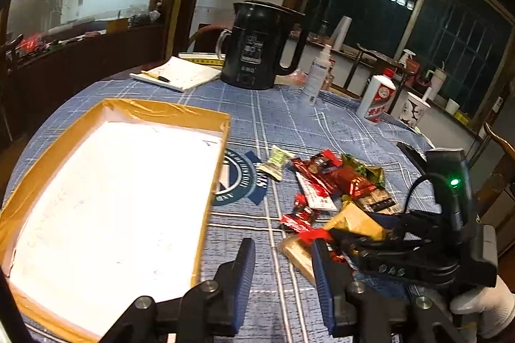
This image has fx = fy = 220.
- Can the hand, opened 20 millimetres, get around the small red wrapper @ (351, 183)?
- Nope.
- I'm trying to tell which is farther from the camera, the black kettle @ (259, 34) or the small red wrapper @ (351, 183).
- The black kettle.
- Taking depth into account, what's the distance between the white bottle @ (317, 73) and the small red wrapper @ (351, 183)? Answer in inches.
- Approximately 13.6 inches.
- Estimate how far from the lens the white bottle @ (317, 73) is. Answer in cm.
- Approximately 49.5 centimetres.
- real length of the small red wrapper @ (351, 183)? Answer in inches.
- Approximately 2.3 inches.
